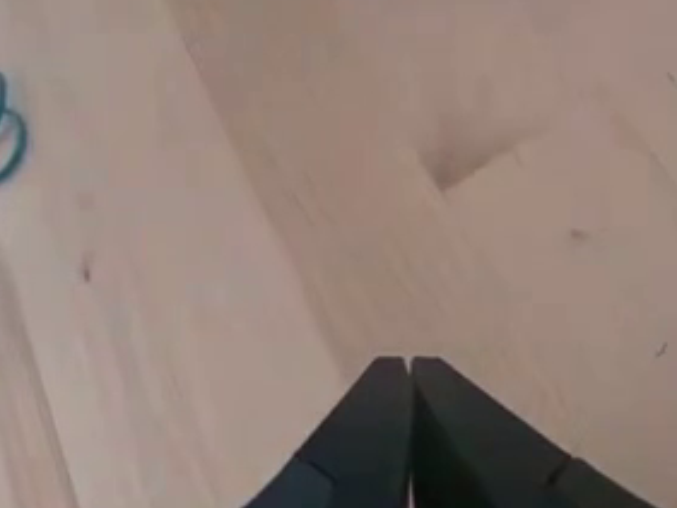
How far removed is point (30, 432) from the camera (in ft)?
0.80

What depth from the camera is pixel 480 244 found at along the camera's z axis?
195 mm

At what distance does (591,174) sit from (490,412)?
0.12 meters

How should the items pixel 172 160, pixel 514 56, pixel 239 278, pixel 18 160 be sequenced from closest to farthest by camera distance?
pixel 514 56, pixel 239 278, pixel 172 160, pixel 18 160

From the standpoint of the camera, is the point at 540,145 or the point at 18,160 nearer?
the point at 540,145

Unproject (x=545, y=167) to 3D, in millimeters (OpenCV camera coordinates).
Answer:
(51, -21, 192)

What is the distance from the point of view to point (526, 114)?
0.650ft

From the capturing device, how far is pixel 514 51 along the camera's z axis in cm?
20.4

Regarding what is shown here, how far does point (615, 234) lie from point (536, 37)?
57 millimetres

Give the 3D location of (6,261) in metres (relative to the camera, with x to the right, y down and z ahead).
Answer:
(-0.115, 0.003, 0.269)

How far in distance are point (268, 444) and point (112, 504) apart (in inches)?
2.17

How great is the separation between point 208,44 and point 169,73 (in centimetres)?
1.6

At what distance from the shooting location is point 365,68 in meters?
0.22

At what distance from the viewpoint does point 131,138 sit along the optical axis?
0.841 ft

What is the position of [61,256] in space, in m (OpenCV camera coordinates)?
(-0.091, 0.001, 0.258)

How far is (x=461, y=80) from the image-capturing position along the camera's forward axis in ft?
0.69

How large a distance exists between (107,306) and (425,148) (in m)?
0.11

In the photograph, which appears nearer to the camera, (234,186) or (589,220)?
(589,220)

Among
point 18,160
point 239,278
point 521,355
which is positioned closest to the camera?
point 521,355

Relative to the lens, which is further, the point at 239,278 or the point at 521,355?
the point at 239,278

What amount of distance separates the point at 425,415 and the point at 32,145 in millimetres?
231

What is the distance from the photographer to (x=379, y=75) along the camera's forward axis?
0.22 m

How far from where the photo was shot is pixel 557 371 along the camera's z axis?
179mm
